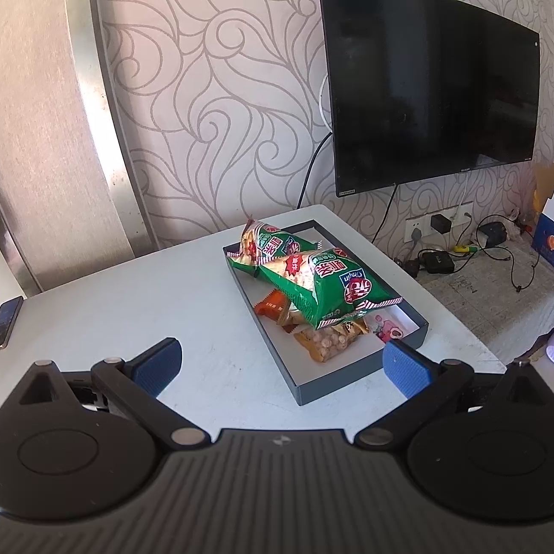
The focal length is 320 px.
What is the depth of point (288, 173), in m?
0.761
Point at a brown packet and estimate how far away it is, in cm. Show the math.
Location: (325, 343)
Endpoints: (306, 348), (366, 325)
Size in pixels = sqrt((366 - 306)^2 + (348 - 325)^2) = 64 px
True size: about 7.6 cm
Distance = focal length * true size / size in pixels = 320 * 7.6 / 64 = 38.0 cm
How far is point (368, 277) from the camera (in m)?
0.323
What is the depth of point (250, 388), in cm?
34.7
